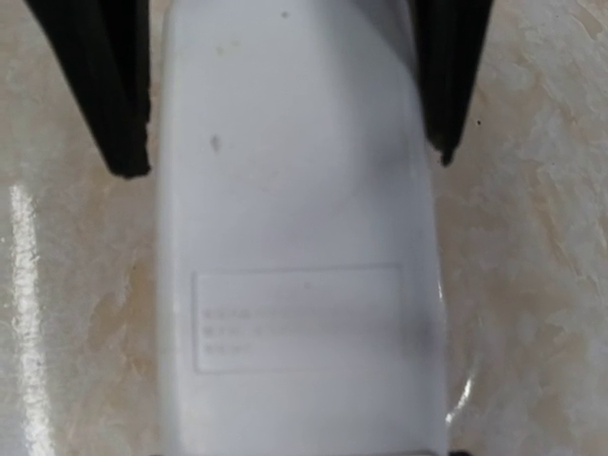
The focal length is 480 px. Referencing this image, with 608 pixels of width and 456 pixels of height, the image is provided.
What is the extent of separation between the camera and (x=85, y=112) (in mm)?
91

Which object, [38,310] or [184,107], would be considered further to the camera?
[38,310]

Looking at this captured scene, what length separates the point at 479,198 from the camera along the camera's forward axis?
0.933 feet

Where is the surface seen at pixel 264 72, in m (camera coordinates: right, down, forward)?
(-0.007, -0.030, 0.092)

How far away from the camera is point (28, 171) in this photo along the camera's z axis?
0.785 ft

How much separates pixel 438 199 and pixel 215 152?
0.698 feet

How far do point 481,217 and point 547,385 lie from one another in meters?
0.106

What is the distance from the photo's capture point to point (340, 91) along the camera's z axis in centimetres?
9.1

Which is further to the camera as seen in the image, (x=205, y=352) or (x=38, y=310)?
(x=38, y=310)

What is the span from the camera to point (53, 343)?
0.705 feet

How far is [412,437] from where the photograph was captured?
0.080 meters

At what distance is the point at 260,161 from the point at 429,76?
0.037 m

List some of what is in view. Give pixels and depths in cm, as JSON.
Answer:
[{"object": "faint embossed label", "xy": [299, 318], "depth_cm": 8.4}]

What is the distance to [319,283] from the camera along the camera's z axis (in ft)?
0.280

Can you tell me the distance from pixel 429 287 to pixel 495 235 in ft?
0.704

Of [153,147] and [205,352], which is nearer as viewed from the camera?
[205,352]

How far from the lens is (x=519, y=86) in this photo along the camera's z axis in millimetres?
322

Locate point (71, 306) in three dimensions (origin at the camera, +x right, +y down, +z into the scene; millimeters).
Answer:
(-111, 38, 222)
